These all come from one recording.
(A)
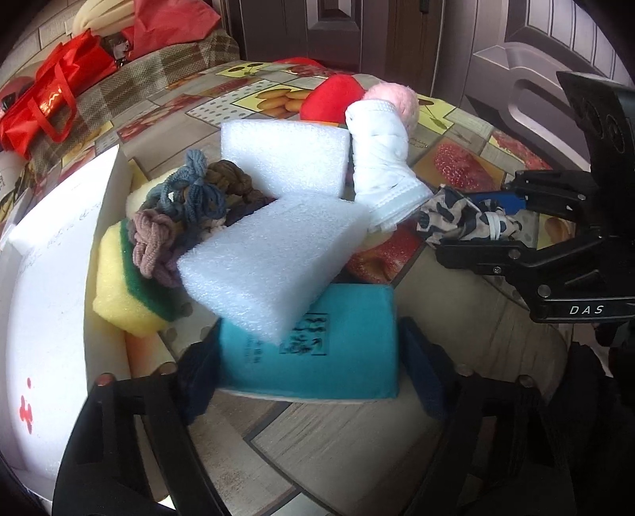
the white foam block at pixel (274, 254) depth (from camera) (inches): 3.7
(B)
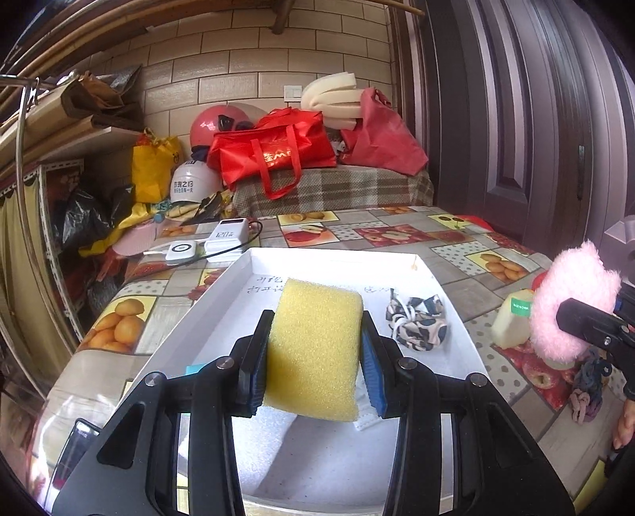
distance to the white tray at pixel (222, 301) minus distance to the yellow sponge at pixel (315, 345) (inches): 7.0
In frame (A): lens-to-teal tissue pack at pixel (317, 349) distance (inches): 3.5
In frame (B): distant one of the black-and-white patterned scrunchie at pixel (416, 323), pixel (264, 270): pixel (264, 270)
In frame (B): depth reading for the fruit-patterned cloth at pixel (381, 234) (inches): 21.0
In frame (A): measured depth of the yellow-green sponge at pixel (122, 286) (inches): 3.4
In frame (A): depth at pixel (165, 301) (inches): 4.4
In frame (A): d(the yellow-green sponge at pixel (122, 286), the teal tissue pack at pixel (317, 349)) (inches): 3.6
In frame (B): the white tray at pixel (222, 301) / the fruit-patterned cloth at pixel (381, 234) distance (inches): 15.0
